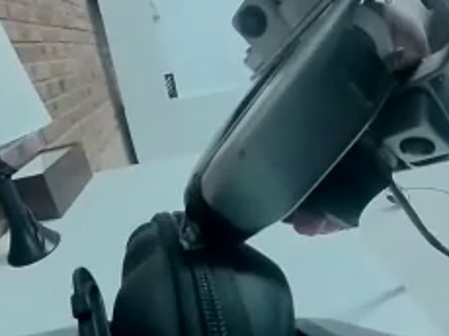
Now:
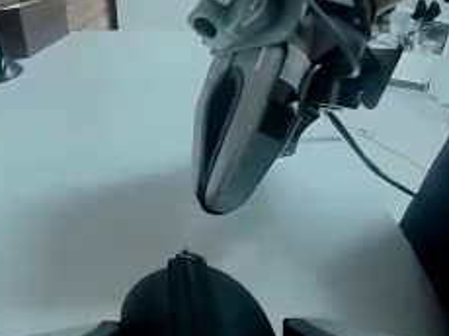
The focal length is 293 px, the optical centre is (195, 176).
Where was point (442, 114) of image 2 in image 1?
out of view
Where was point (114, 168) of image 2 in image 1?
out of view
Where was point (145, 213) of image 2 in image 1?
out of view
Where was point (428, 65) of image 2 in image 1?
hidden
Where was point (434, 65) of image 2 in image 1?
hidden
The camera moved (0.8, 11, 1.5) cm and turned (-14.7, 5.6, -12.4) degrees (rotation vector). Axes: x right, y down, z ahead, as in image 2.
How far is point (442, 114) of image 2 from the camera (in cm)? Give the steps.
In image 1: out of view, so can't triangulate
Depth: about 228.8 cm
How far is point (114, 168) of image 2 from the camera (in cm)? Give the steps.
In image 1: out of view, so can't triangulate
Depth: about 25.4 cm
